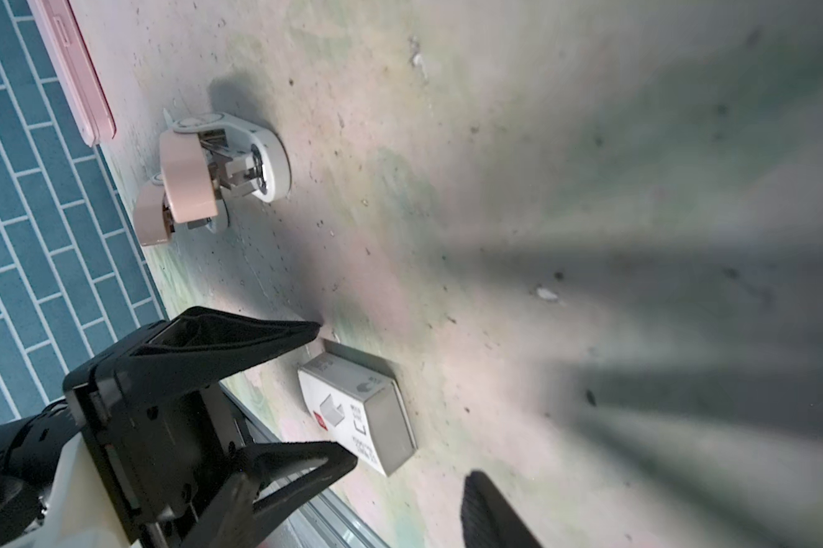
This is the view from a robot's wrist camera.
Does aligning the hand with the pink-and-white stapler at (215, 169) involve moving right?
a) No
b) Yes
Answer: a
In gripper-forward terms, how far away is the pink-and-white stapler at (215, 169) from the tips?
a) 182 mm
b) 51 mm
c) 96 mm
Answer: c
